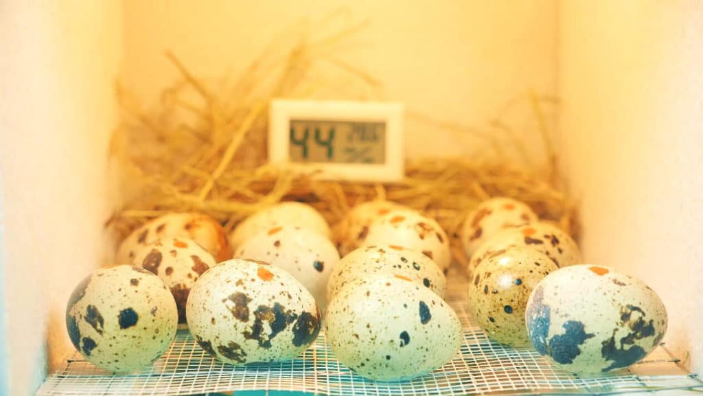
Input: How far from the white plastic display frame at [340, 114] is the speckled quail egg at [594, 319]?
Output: approx. 144 mm
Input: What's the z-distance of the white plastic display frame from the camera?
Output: approx. 411 mm
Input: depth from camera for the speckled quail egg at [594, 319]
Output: approx. 294 mm
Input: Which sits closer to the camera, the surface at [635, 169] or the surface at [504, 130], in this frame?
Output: the surface at [635, 169]
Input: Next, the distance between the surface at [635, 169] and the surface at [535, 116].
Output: approx. 88 mm
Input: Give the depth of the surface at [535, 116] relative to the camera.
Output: approx. 424 mm
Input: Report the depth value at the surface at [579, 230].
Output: approx. 390 mm
